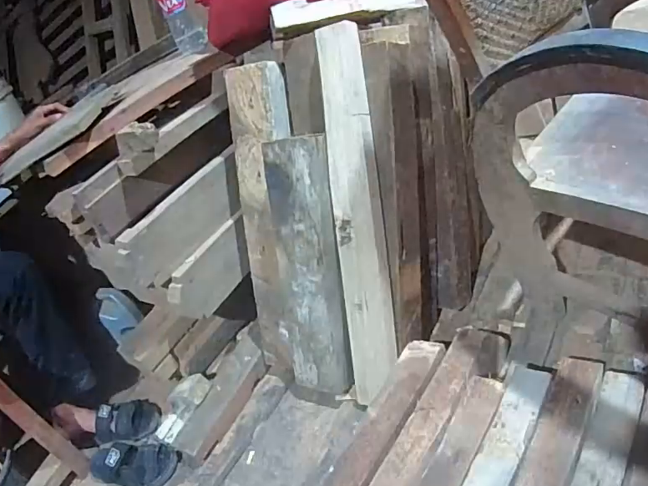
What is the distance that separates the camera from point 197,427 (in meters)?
1.09

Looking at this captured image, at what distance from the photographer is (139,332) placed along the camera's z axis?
117.3 centimetres

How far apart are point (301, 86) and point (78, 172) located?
66.5 cm

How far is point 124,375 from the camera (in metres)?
1.28

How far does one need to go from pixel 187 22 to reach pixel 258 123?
0.54 metres

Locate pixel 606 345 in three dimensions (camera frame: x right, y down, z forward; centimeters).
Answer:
(55.0, 18.5, 87.8)

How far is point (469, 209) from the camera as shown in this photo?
106.6cm

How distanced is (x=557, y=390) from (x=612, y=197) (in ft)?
1.03

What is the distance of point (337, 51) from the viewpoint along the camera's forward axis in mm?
889

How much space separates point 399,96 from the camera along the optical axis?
89.1 cm

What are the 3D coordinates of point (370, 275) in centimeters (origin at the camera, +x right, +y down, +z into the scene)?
(8.4, 5.8, 92.6)

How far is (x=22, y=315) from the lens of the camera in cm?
105.2

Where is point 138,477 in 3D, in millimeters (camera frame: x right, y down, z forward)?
(-422, 518, 1015)

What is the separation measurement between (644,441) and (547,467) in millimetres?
156

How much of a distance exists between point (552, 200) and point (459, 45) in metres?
0.28

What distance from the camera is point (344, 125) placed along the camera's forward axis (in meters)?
0.91

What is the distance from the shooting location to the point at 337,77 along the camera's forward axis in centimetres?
90.2
